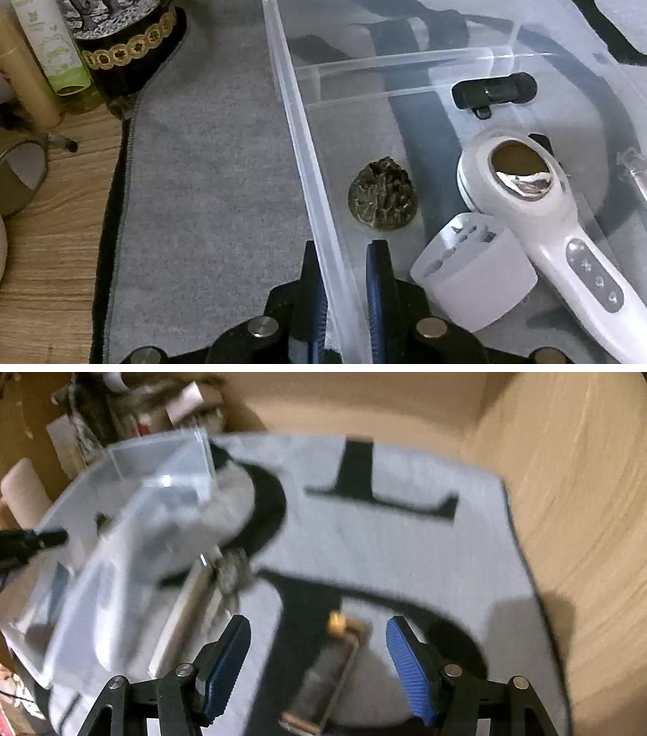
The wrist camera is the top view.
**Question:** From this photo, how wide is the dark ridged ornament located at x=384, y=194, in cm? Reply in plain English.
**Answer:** That'd be about 3.2 centimeters.

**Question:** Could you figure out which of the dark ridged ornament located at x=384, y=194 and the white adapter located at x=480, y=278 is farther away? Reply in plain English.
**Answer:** The dark ridged ornament is more distant.

